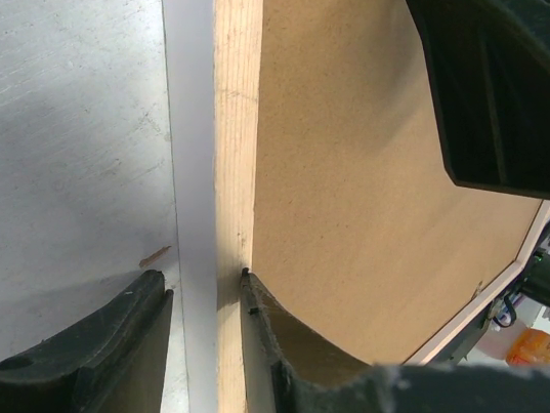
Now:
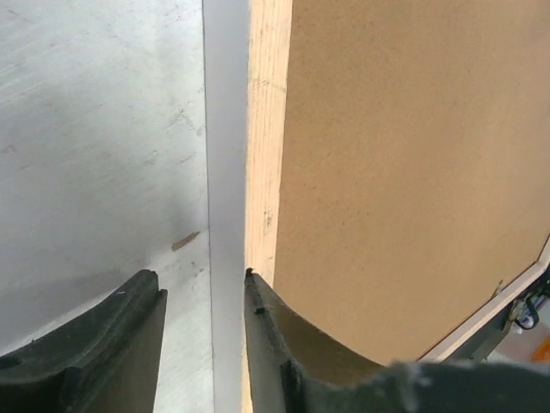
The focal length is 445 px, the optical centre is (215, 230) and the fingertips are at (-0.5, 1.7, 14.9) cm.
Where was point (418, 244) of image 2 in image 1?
[401, 249]
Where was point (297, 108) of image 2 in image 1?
[269, 118]
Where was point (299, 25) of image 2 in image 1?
[269, 28]
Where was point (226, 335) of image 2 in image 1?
[200, 353]
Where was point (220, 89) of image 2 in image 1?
[185, 98]
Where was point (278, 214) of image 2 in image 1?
[252, 234]
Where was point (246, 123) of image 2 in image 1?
[214, 138]
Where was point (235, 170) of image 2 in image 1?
[203, 188]
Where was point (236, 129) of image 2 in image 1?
[203, 141]
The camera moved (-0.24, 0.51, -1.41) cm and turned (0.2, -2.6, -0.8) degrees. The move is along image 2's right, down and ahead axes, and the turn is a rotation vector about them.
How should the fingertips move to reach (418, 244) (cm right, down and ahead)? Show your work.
Match in image 1: (401, 249)
Lens distortion: small
Corrected for the turn = (401, 249) rotated by (-0.2, 2.6, 0.8) degrees = (425, 254)
Disparity in y = 254 - 244 = 10 px
Pixels from centre = 254 - 230 = 24 px
Depth = (focal length * move down - pixels from centre * move ahead) / disparity = (445 * 0.51 - 24 * (-1.41)) / 10 = (226.95 - (-33.84)) / 10 = 260.79 / 10 = 26.1 cm
Right of the camera = (x - centre x) * depth / focal length = (418 - 215) * 26.1 / 445 = 11.9 cm
Down from the camera = (y - centre y) * depth / focal length = (244 - 230) * 26.1 / 445 = 0.8 cm
From the fingertips = (right, down, depth) - fingertips = (11.9, 0.8, 26.1) - (-0.5, 1.7, 14.9) = (12.4, -0.9, 11.2) cm
Would the fingertips close on that exact spot? no
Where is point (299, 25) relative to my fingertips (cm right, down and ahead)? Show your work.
Match in image 1: (269, 28)
Lens distortion: small
Corrected for the turn = (269, 28) rotated by (-0.2, 2.6, 0.8) degrees = (292, 29)
Disparity in x = 292 - 299 = -7 px, too small to triangulate
Depth by eye: about 13.5 cm
Right of the camera = (x - centre x) * depth / focal length = (299 - 215) * 13.5 / 445 = 2.5 cm
Down from the camera = (y - centre y) * depth / focal length = (25 - 230) * 13.5 / 445 = -6.2 cm
From the fingertips = (right, down, depth) - fingertips = (2.5, -6.2, 13.5) - (-0.5, 1.7, 14.9) = (3.0, -7.9, -1.4) cm
Would the fingertips close on that exact spot? no
